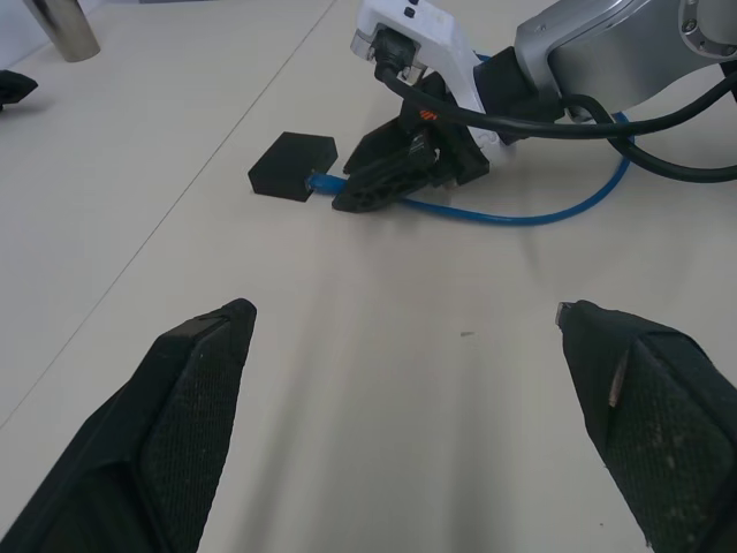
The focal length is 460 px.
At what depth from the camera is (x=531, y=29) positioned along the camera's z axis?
23.0 cm

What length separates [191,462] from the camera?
6.9 centimetres

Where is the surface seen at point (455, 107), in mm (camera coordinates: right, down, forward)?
(37, -79, 212)

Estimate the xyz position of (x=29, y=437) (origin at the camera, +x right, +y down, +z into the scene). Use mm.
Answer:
(-175, 82, 220)

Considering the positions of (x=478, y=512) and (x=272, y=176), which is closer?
(x=478, y=512)

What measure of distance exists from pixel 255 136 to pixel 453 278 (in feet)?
0.724

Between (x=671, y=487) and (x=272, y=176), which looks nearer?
(x=671, y=487)

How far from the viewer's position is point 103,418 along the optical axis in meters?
0.061

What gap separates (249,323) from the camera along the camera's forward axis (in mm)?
100

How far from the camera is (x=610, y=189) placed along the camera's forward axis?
0.289 metres

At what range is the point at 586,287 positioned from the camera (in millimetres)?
247

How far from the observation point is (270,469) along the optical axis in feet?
0.647

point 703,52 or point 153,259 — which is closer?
point 703,52

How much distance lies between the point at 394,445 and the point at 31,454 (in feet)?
0.587

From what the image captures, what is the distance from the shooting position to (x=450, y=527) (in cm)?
17.9

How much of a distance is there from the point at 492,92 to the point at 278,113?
0.715 feet

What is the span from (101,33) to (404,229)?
584 millimetres
